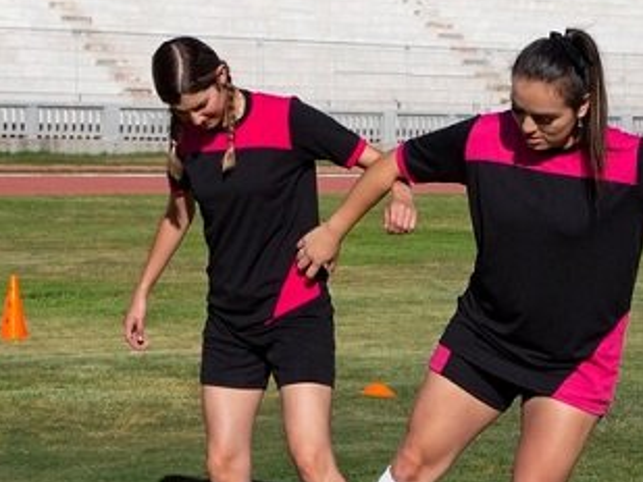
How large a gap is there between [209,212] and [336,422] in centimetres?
507

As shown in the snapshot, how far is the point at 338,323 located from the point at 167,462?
249 inches

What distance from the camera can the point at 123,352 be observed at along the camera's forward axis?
15.0 m

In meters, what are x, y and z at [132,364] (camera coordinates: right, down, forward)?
(-1.26, 0.82, 14.30)

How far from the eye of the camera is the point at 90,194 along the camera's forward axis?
105 ft

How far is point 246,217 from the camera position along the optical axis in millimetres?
6988

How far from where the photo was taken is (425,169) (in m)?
6.73

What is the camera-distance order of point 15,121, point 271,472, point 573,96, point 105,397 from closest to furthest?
1. point 573,96
2. point 271,472
3. point 105,397
4. point 15,121

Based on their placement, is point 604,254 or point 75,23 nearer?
point 604,254

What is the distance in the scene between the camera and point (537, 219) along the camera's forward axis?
6.46 m

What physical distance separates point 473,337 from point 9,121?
34.2 meters

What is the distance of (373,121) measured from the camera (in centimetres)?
4431

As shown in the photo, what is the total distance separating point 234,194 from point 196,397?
6088 millimetres

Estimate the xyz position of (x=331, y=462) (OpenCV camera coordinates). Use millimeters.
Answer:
(33, 712, 6890)

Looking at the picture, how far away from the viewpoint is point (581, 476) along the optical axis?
1008 centimetres

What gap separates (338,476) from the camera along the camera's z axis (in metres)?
6.91

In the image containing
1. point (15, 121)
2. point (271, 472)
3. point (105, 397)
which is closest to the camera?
point (271, 472)

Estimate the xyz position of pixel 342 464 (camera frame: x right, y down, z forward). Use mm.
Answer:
(102, 1102, 10568)

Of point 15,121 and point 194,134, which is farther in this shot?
point 15,121

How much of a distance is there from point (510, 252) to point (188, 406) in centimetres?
624

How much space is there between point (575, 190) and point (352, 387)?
6.96m

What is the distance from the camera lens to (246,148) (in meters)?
6.99

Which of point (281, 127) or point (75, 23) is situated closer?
point (281, 127)
